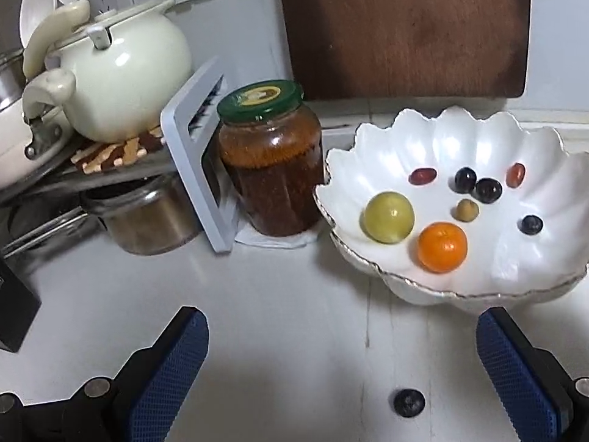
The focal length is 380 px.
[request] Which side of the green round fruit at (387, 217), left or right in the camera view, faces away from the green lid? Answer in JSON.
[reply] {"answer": "right"}
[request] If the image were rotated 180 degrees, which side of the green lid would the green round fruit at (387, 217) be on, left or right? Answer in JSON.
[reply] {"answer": "left"}
